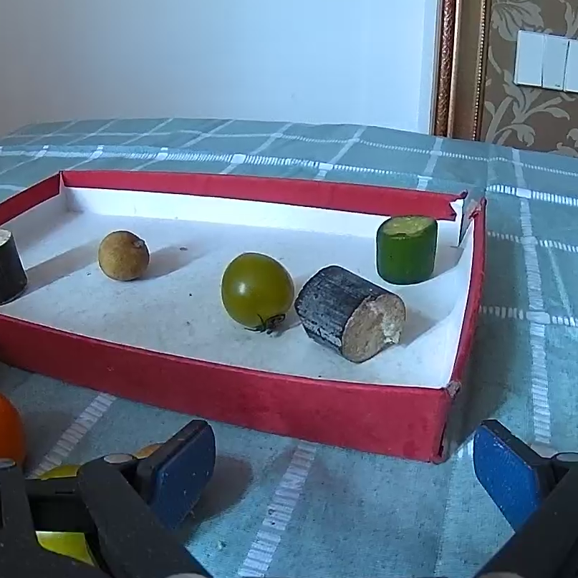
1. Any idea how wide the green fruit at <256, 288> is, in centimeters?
3.4
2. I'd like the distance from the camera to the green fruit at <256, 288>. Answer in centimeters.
24.4
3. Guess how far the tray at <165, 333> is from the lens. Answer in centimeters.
25.2
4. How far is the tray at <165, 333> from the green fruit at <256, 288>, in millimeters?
53
